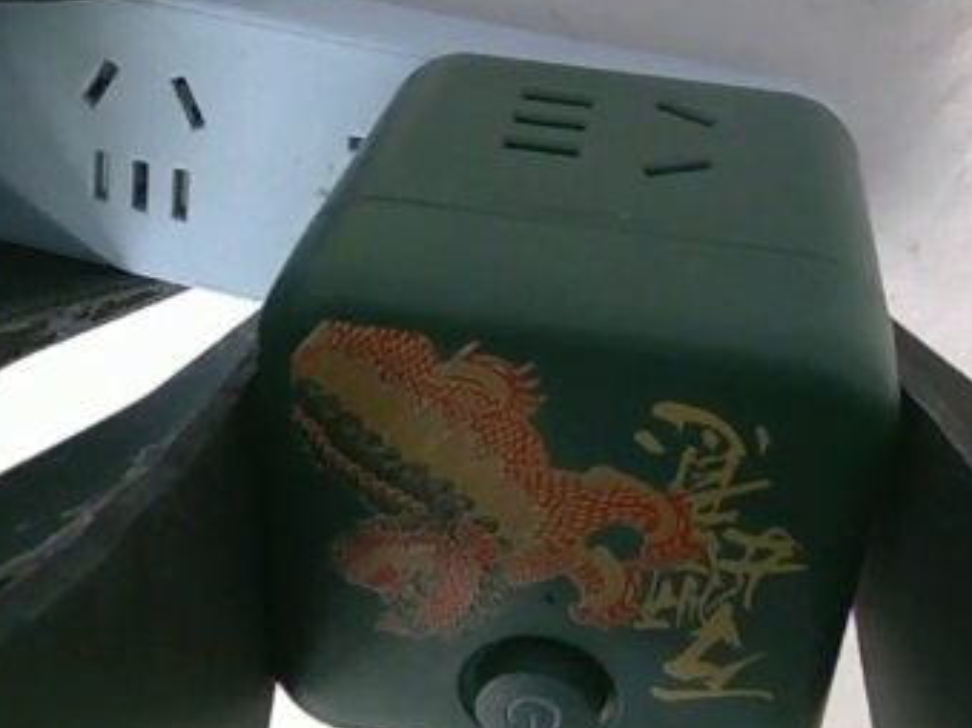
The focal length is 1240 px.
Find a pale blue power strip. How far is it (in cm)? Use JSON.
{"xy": [124, 133], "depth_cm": 17.4}
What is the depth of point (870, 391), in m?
0.10
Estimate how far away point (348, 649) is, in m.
0.12
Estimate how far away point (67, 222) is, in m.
0.18
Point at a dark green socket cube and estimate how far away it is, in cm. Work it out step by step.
Position in the image: (580, 391)
Opposite edges: (263, 364), (881, 462)
Size in pixels = √((881 − 263)² + (462 − 364)²) = 626 px
True size ≈ 5.3 cm
Distance = focal length × true size ÷ size in pixels = 1240 × 5.3 ÷ 626 = 10.5 cm
